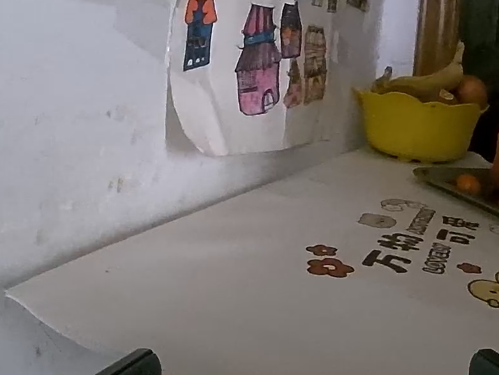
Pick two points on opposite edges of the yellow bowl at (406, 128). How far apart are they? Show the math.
Actual size ~ 16.8 cm
Opposite edges: (364, 119), (471, 136)
Size in pixels = sqrt((471 - 364)**2 + (136 - 119)**2) = 108 px
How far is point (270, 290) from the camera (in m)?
0.274
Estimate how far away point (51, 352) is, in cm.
27.5
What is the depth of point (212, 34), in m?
0.375
